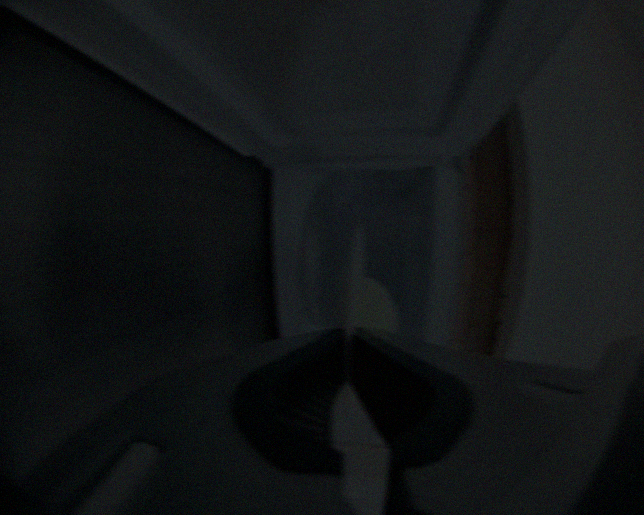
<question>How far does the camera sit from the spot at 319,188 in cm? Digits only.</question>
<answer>32.3</answer>
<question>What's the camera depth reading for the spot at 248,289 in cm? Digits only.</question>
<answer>24.3</answer>
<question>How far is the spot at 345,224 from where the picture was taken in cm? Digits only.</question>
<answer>49.2</answer>
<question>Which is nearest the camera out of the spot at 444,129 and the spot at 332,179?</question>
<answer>spot at 444,129</answer>
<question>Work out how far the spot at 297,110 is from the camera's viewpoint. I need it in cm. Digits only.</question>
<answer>13.4</answer>
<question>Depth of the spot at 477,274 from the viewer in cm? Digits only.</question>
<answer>60.8</answer>
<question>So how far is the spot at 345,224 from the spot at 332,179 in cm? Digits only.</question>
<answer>14.4</answer>
